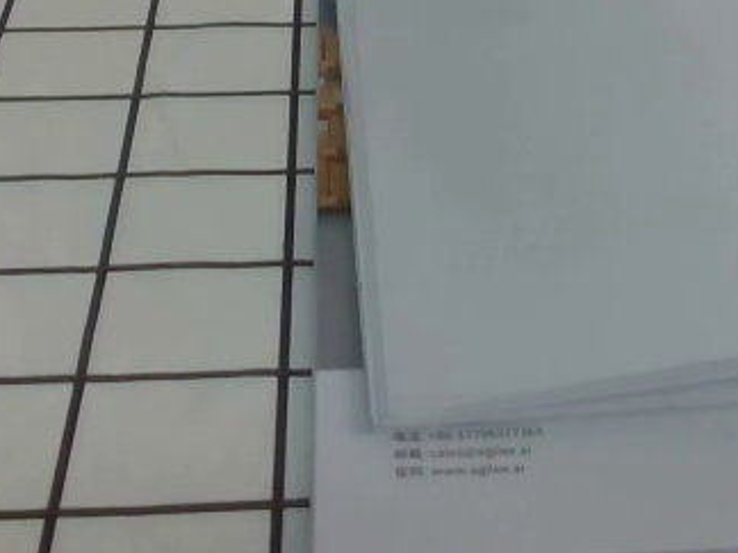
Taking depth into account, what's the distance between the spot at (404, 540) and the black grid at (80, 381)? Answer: 9.8 cm
